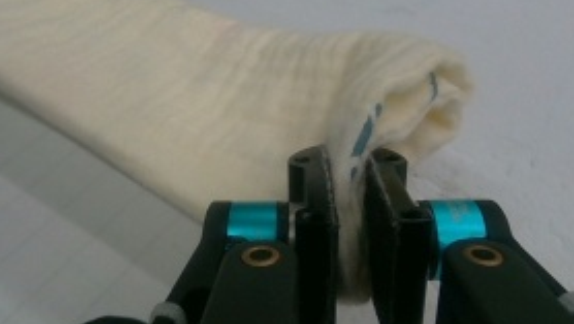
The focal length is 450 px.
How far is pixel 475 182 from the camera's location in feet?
0.528

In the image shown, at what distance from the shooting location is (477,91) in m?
0.190

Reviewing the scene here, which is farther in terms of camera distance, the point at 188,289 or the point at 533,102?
the point at 533,102

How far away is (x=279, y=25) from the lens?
230 mm

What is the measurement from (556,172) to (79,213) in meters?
0.175

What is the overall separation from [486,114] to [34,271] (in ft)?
0.585

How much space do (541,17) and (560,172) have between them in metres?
0.099

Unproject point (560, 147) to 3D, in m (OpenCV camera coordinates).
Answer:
(0.105, -0.006, 0.168)

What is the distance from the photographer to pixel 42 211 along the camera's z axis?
0.549 ft

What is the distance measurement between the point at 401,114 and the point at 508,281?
2.89 inches

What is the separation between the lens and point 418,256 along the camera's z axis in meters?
0.076

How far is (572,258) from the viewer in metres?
0.140

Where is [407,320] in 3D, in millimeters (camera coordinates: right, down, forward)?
(22, 28, 79)

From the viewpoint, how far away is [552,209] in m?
0.152

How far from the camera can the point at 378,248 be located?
8.4 centimetres

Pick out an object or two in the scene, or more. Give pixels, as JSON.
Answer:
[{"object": "cloth", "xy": [170, 98]}]

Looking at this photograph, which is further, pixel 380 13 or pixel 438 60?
pixel 380 13

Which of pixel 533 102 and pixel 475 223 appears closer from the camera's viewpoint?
pixel 475 223
